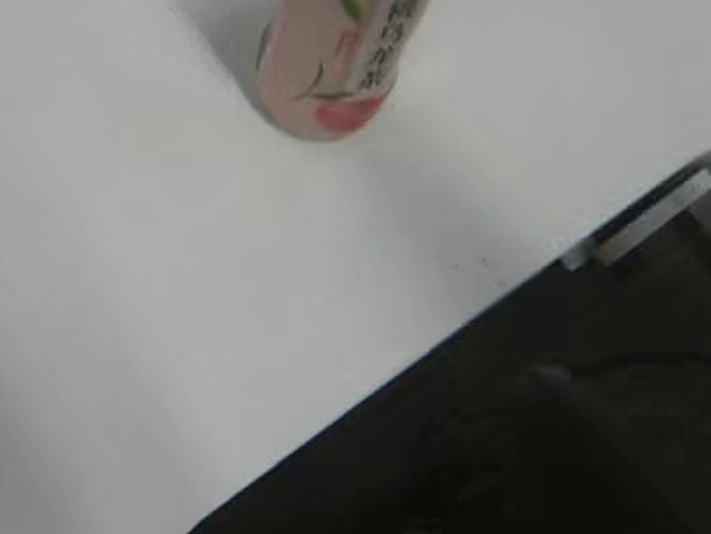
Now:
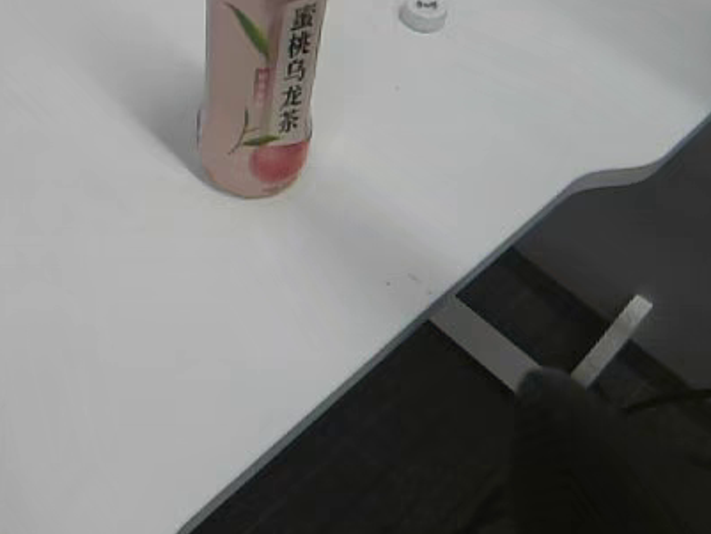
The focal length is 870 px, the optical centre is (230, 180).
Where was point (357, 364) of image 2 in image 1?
[402, 366]
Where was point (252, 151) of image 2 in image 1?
[321, 103]
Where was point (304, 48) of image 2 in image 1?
[407, 13]
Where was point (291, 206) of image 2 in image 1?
[358, 155]
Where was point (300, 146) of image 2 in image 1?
[379, 99]
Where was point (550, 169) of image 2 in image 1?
[667, 142]
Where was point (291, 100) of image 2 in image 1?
[379, 59]
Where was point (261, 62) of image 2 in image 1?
[349, 26]
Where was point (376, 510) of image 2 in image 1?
hidden
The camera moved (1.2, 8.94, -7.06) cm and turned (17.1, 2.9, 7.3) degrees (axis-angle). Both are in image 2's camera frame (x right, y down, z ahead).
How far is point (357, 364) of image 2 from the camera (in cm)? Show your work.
Match in image 1: (402, 366)
Lens distortion: small
With the camera's turn undone = (402, 366) rotated by (-17.1, -2.9, -7.3) degrees = (416, 637)
Shift in y = 637 - 364 = 273 px
Pixels from centre = 637 - 180 = 457 px
Depth = (focal length * move down - pixels from centre * move ahead) / shift = (870 * 8.94 - 457 * (-7.06)) / 273 = (7777.8 - (-3226.42)) / 273 = 11004.22 / 273 = 40.3 cm
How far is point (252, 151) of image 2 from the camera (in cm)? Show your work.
Match in image 1: (321, 103)
Lens distortion: small
With the camera's turn undone = (321, 103) rotated by (-17.1, -2.9, -7.3) degrees = (284, 356)
Shift in y = 356 - 151 = 205 px
Pixels from centre = 356 - 180 = 176 px
Depth = (focal length * move down - pixels from centre * move ahead) / shift = (870 * 8.94 - 176 * (-7.06)) / 205 = (7777.8 - (-1242.56)) / 205 = 9020.36 / 205 = 44.0 cm
